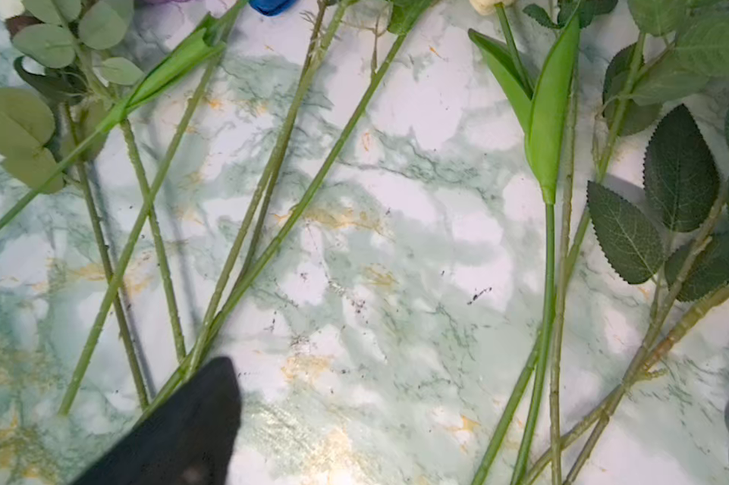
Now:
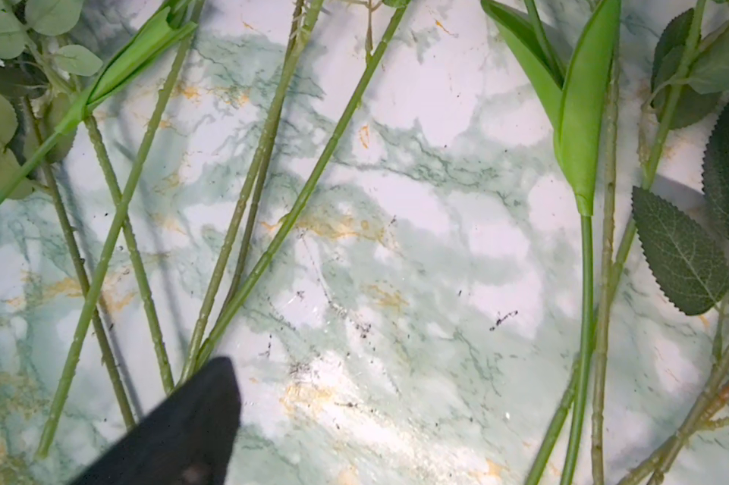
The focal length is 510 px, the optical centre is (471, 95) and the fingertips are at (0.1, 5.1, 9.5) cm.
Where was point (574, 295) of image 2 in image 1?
[539, 273]
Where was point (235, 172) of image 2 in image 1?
[251, 171]
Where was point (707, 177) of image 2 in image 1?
[646, 173]
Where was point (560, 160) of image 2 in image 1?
[530, 160]
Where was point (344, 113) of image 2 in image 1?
[349, 121]
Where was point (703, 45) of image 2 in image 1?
[644, 69]
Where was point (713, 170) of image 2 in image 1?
[651, 168]
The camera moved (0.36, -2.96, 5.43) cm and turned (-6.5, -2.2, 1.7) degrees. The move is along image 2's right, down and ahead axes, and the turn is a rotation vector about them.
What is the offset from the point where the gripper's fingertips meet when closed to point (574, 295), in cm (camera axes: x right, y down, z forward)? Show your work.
Match in image 1: (539, 273)
Lens distortion: small
With the camera's turn undone = (539, 273) rotated by (6.5, 2.2, -1.7) degrees = (561, 209)
Parallax in y = 209 − 295 = -86 px
Pixels from centre = 209 − 95 = 114 px
Depth = (focal length × move down − pixels from centre × move ahead) / parallax = (510 × (-2.96) − 114 × 5.43) / (-86) = (-1509.6 − 619.02) / (-86) = -2128.62 / (-86) = 24.8 cm
Right of the camera ≈ 5.0 cm
Down from the camera ≈ 9.1 cm
Offset = (right, down, depth) − fingertips = (5.0, 9.1, 24.8) − (0.1, 5.1, 9.5) = (4.9, 4.0, 15.3) cm
If I closed now, would that point be between the fingertips? no
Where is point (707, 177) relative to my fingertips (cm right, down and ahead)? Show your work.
Match in image 1: (646, 173)
Lens distortion: small
With the camera's turn undone = (646, 173) rotated by (6.5, 2.2, -1.7) degrees = (668, 110)
Parallax in y = 110 − 177 = -67 px
Pixels from centre = 110 − 95 = 15 px
Depth = (focal length × move down − pixels from centre × move ahead) / parallax = (510 × (-2.96) − 15 × 5.43) / (-67) = (-1509.6 − 81.45) / (-67) = -1591.05 / (-67) = 23.7 cm
Right of the camera ≈ 10.9 cm
Down from the camera ≈ 3.6 cm
Offset = (right, down, depth) − fingertips = (10.9, 3.6, 23.7) − (0.1, 5.1, 9.5) = (10.8, -1.5, 14.2) cm
If I closed now, would that point be between the fingertips? no
